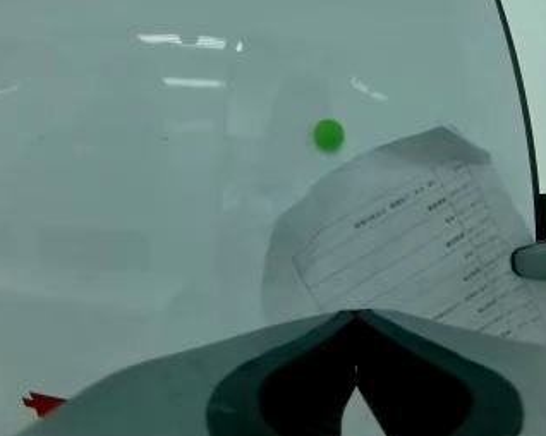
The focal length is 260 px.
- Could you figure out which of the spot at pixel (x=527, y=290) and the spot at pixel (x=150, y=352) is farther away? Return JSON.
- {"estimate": "spot at pixel (x=150, y=352)"}
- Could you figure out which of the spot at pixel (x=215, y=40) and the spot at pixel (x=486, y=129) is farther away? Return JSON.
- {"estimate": "spot at pixel (x=486, y=129)"}
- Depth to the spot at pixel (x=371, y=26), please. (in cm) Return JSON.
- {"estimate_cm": 24.1}
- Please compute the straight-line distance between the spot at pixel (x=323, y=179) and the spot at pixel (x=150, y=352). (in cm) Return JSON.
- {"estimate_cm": 21.7}
